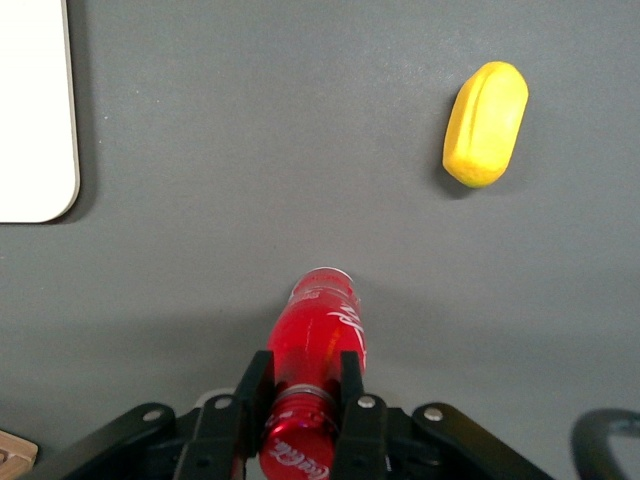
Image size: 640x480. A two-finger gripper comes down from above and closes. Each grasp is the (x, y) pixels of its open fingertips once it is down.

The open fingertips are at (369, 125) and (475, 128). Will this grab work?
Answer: No

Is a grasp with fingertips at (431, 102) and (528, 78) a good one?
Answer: Yes

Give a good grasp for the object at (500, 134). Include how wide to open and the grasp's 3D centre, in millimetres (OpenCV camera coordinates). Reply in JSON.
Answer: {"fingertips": [[429, 119], [524, 135]], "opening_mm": 68, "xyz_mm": [106, -79, 268]}

